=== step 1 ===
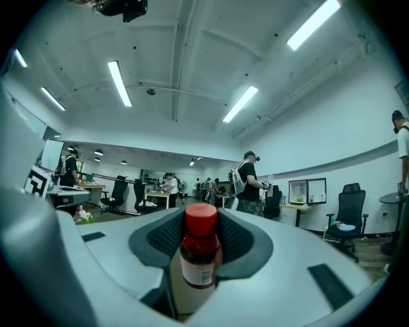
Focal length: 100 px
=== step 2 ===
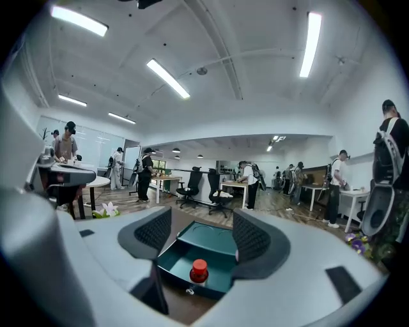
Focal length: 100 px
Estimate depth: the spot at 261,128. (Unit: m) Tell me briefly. I'd say 2.33 meters.
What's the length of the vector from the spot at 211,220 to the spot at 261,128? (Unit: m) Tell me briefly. I'd say 2.62 meters.
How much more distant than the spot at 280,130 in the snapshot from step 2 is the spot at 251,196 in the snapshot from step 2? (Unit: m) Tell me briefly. Roughly 0.51 meters.
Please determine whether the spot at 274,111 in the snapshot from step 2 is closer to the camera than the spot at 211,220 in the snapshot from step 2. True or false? false
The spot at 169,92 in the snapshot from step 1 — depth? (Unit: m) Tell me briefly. Maybe 2.28 meters.
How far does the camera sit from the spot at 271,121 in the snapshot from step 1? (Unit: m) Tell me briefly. About 2.38 meters.
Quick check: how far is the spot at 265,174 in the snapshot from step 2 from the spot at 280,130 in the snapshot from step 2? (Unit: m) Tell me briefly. Roughly 3.35 meters.
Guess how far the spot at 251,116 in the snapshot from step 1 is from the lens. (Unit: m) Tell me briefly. Close to 2.77 meters.
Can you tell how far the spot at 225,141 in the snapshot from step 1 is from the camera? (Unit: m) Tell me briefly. Estimated at 3.73 meters.
